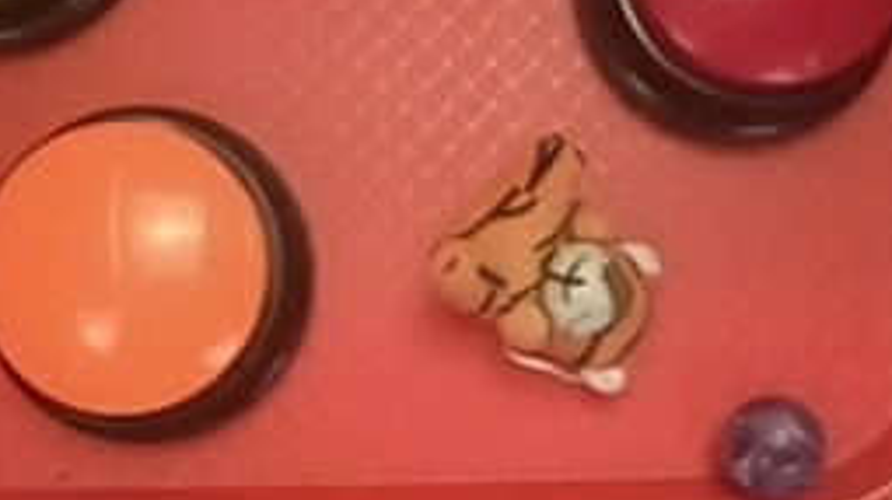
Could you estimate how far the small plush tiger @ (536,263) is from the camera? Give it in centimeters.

From where the picture was taken, the small plush tiger @ (536,263) is about 28.8 centimeters away.

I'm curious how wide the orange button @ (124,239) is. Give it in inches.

Width-wise, the orange button @ (124,239) comes in at 2.9 inches.

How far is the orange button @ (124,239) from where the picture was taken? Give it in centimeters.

In this image, the depth of the orange button @ (124,239) is roughly 28.1 centimeters.

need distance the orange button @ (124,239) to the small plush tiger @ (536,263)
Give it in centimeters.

Straight-line distance, the orange button @ (124,239) to the small plush tiger @ (536,263): 10.1 centimeters.

